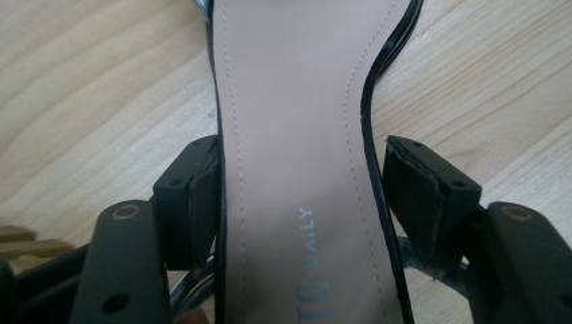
(1) The beige insole at column 297, row 135 is less than 16 centimeters from camera, true? True or false?
Solution: True.
(2) Of point column 247, row 184 and point column 559, row 81, which is a longer way from the camera?
Solution: point column 559, row 81
(3) What's the distance from my viewpoint to point column 274, row 247 in centimetres? Digits only.
Solution: 8.0
